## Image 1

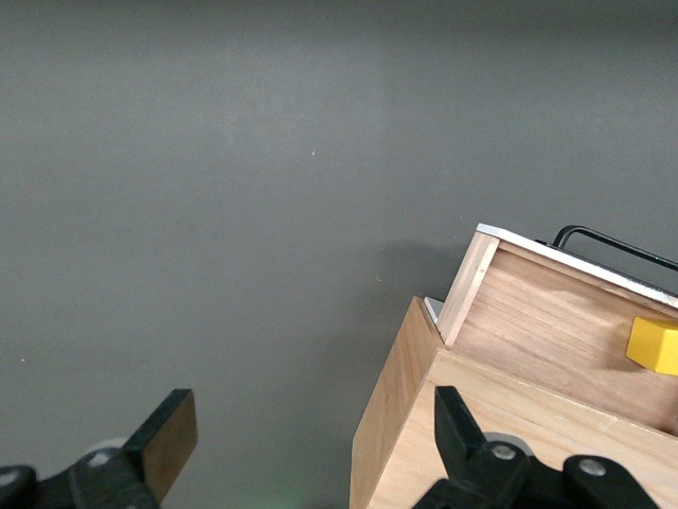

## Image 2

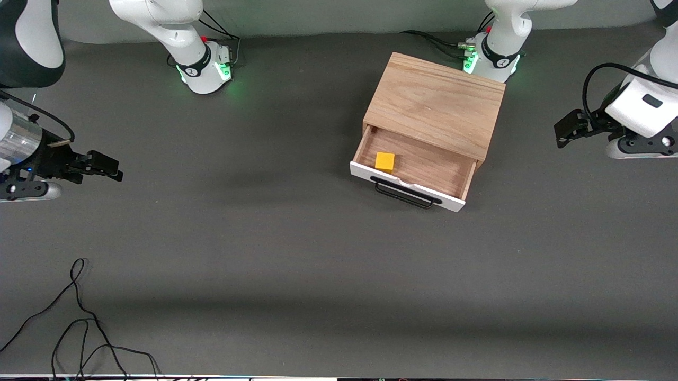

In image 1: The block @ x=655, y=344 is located 448 millimeters from the end effector's fingertips.
